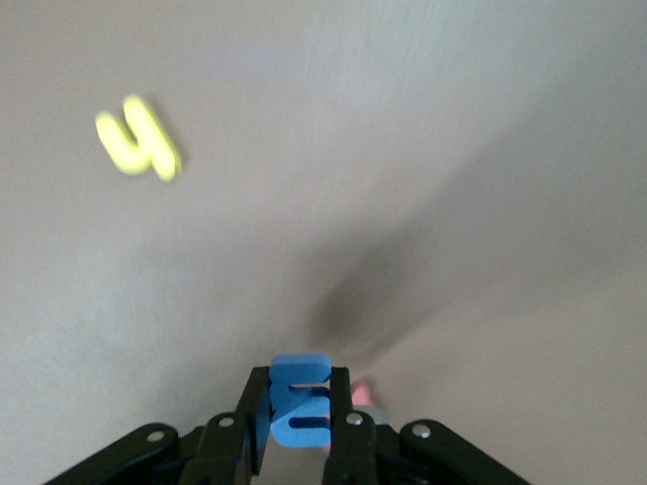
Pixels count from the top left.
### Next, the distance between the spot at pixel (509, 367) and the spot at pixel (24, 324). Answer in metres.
0.239 metres

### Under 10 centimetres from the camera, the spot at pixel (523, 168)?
No

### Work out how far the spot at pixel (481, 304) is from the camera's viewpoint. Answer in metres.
Looks like 0.187 metres.

